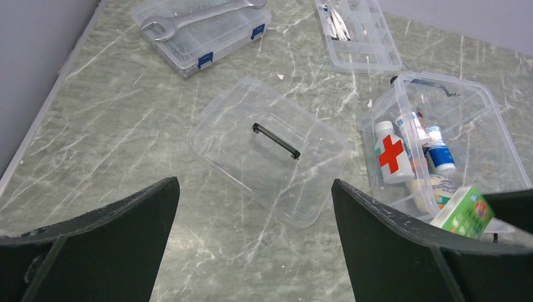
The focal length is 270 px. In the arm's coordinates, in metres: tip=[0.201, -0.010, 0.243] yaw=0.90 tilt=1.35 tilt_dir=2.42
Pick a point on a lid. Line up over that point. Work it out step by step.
Lid: at (283, 175)
Spot straight below the gripper: (218, 242)
Error right in the image ≈ 0.090 m
Error up in the image ≈ 0.102 m
Image right, in the arm's axes = (cos(yaw), sin(yaw)) = (cos(0.90), sin(0.90)) = (0.622, 0.783)
Image up, in the arm's axes = (-sin(yaw), cos(yaw)) = (-0.783, 0.622)
Move = error right · image right + error up · image up = 0.090 · (0.622, 0.783) + 0.102 · (-0.783, 0.622) = (-0.024, 0.134) m
Target = tip + move = (0.201, -0.010) + (-0.024, 0.134) = (0.177, 0.124) m
Distance to move = √((-0.024)² + 0.134²) = 0.136 m
Lined up before the move (within 0.02 m)? 0.136 ≥ 0.02, so no
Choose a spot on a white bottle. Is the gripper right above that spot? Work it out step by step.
White bottle: at (393, 158)
Spot straight below the gripper: (218, 242)
Error right in the image ≈ 0.240 m
Error up in the image ≈ 0.120 m
Image right, in the arm's axes = (cos(yaw), sin(yaw)) = (cos(0.90), sin(0.90)) = (0.622, 0.783)
Image up, in the arm's axes = (-sin(yaw), cos(yaw)) = (-0.783, 0.622)
Move = error right · image right + error up · image up = 0.240 · (0.622, 0.783) + 0.120 · (-0.783, 0.622) = (0.055, 0.263) m
Target = tip + move = (0.201, -0.010) + (0.055, 0.263) = (0.256, 0.253) m
Distance to move = √(0.055² + 0.263²) = 0.269 m
Lined up (within 0.02 m)? 0.269 ≥ 0.02, so no
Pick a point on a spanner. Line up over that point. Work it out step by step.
Spanner: at (171, 23)
Spot straight below the gripper: (218, 242)
Error right in the image ≈ -0.104 m
Error up in the image ≈ 0.312 m
Image right, in the arm's axes = (cos(yaw), sin(yaw)) = (cos(0.90), sin(0.90)) = (0.622, 0.783)
Image up, in the arm's axes = (-sin(yaw), cos(yaw)) = (-0.783, 0.622)
Move = error right · image right + error up · image up = -0.104 · (0.622, 0.783) + 0.312 · (-0.783, 0.622) = (-0.309, 0.113) m
Target = tip + move = (0.201, -0.010) + (-0.309, 0.113) = (-0.108, 0.103) m
Distance to move = √((-0.309)² + 0.113²) = 0.329 m
Lined up before the move (within 0.02 m)? 0.329 ≥ 0.02, so no
